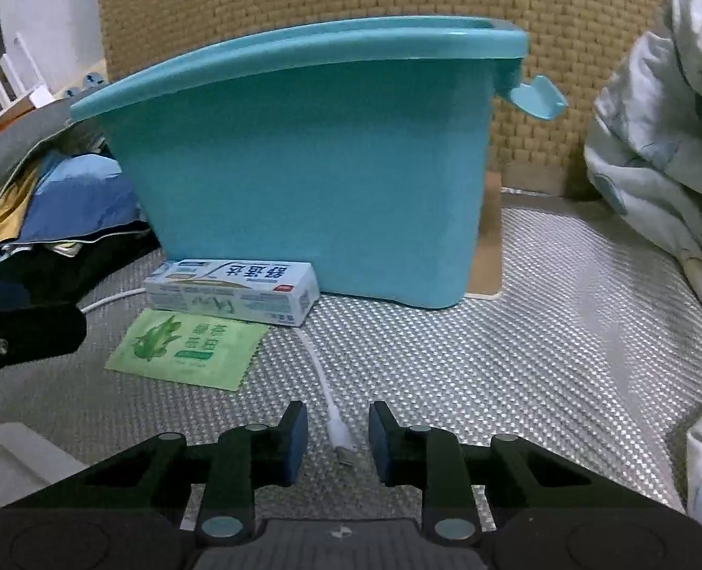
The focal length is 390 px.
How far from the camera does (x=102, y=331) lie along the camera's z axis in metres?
0.25

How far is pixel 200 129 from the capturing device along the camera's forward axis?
0.592ft

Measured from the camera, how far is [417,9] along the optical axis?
318 millimetres

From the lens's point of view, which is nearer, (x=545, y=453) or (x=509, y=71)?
(x=545, y=453)

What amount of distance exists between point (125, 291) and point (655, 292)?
0.39m

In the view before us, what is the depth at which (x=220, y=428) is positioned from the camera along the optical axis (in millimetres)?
174

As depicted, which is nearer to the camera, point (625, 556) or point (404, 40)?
point (625, 556)

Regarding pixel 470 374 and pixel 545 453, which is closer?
pixel 545 453

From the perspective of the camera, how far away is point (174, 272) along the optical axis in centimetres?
24.7

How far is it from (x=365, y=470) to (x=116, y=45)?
0.60m

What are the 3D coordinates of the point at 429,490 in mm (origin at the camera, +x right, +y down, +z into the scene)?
(15, 38, 65)

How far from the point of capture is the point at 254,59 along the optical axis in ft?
0.45

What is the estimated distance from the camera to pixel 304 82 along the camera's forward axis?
5.91 inches

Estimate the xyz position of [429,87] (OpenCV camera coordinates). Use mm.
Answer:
(31, -78, 140)

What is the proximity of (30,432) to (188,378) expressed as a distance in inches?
4.11

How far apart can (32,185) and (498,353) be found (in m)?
0.44

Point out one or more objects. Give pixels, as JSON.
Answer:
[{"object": "cable", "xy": [323, 374]}]

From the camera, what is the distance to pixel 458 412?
169 mm
